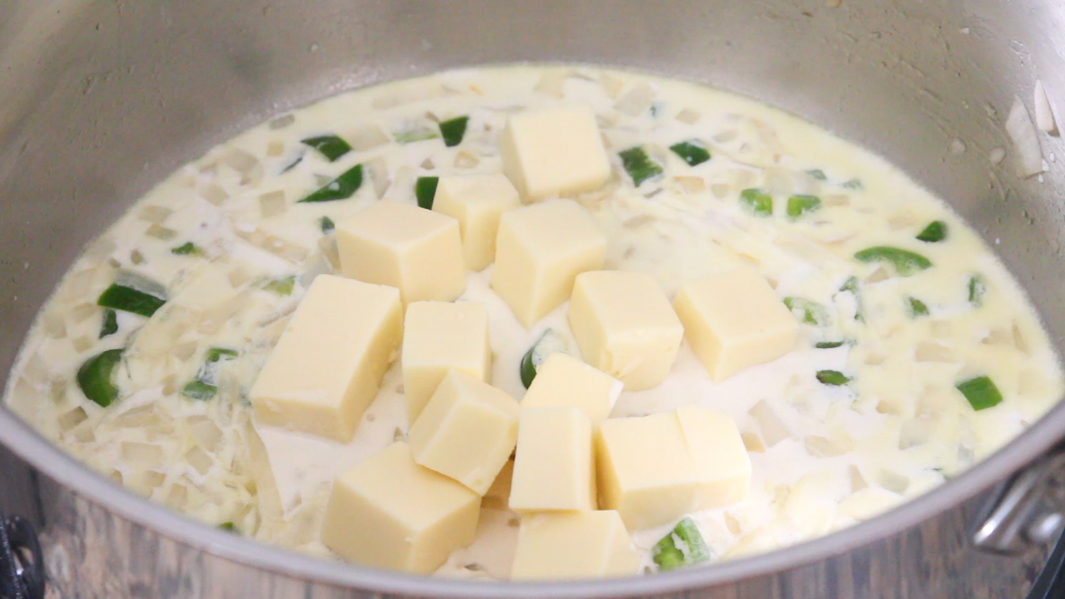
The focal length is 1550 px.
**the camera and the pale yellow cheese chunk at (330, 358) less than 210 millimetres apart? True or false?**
False

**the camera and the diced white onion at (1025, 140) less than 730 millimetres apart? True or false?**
True

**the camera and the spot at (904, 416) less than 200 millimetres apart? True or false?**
False

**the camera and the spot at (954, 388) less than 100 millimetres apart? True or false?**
False

